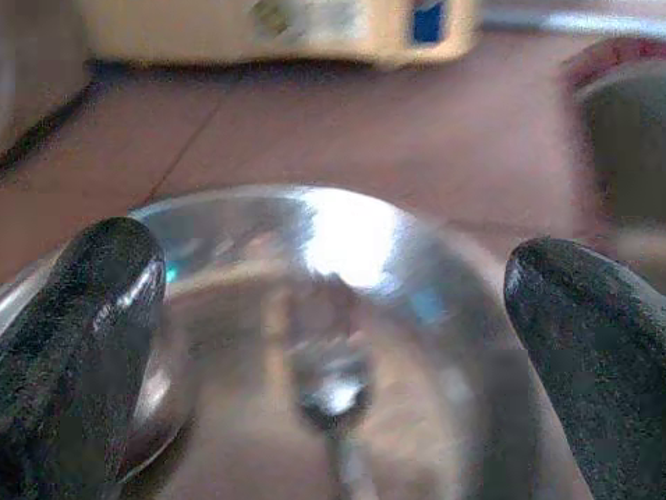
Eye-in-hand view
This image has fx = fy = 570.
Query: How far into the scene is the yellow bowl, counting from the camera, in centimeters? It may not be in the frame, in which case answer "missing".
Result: missing
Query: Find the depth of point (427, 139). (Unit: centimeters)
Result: 27.0
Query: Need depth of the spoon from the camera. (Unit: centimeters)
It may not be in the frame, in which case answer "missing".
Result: 16.9
